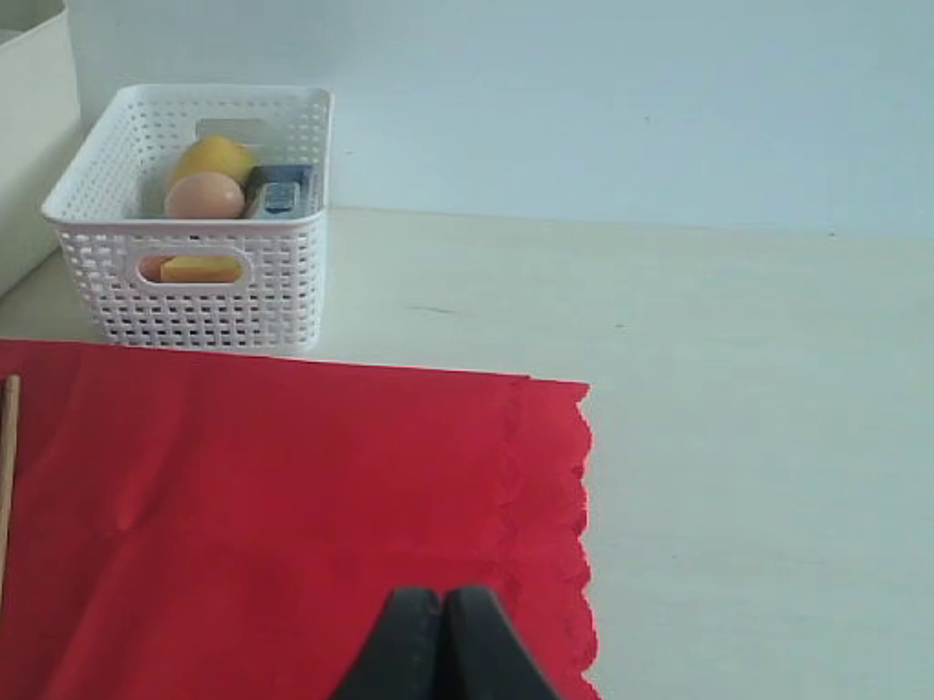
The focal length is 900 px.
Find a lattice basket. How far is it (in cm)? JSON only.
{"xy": [103, 205], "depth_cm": 56.3}
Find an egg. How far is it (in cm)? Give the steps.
Pixel: (209, 192)
Opposite edges: (167, 195), (242, 195)
Span in pixels = 242 - 167 = 75 px
True span ~ 4.9 cm
Distance = focal length * true span / span in pixels = 900 * 4.9 / 75 = 58.8 cm
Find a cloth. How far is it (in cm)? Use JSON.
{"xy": [222, 512], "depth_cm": 41.6}
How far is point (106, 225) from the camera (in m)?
0.465
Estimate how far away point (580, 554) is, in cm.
40.3
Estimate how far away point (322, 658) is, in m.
0.355
